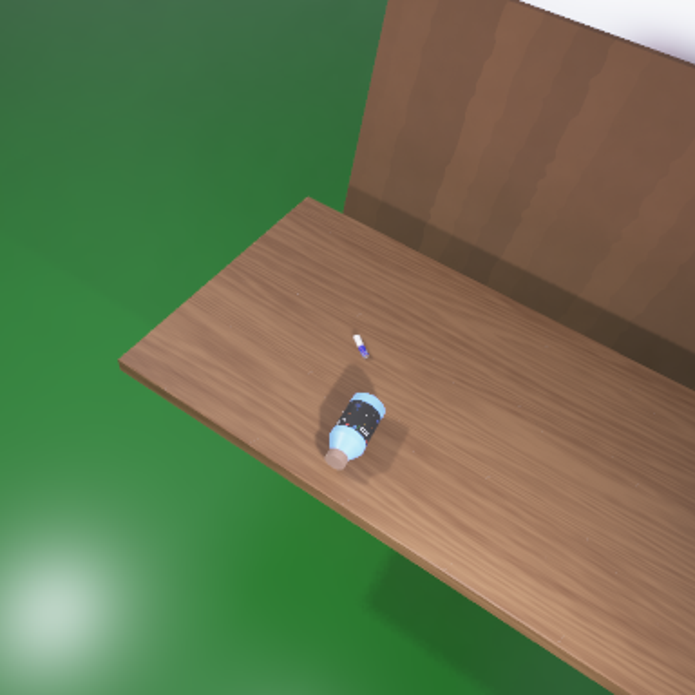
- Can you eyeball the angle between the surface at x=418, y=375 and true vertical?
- 90 deg
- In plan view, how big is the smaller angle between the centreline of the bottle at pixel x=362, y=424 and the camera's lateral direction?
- 63 deg
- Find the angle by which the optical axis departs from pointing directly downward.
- 40 deg
